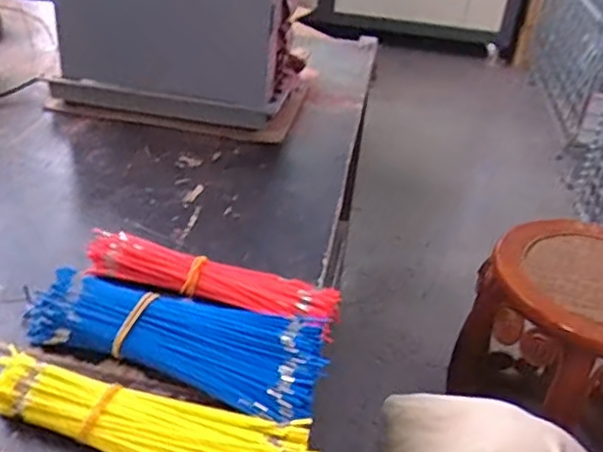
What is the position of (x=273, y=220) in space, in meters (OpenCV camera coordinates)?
(-0.032, -0.006, 0.730)

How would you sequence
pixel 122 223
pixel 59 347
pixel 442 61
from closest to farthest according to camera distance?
pixel 59 347
pixel 122 223
pixel 442 61

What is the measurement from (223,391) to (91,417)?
3.88 inches

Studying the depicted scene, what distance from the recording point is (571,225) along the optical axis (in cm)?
110.4

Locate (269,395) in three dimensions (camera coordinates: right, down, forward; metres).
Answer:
(-0.024, 0.128, 0.490)

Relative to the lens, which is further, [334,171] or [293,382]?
[334,171]

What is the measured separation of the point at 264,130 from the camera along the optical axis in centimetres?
87.7

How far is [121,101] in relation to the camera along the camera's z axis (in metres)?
0.904

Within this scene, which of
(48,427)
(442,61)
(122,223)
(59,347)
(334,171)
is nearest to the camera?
(48,427)

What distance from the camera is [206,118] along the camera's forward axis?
88.2 cm

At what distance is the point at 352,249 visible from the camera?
5.215 feet

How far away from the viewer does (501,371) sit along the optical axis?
4.131 feet

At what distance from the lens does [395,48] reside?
8.645 feet

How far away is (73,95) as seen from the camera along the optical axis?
904 millimetres

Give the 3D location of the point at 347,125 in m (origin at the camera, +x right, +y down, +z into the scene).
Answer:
(0.066, -0.146, 0.947)

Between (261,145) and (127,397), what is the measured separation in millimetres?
466

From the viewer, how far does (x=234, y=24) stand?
0.850 meters

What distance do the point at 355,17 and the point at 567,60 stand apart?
103.9 centimetres

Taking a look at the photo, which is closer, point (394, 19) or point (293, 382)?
point (293, 382)

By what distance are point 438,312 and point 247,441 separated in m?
1.053

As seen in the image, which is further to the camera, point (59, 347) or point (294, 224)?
point (294, 224)

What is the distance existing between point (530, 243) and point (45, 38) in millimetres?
853

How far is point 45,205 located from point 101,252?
148 millimetres
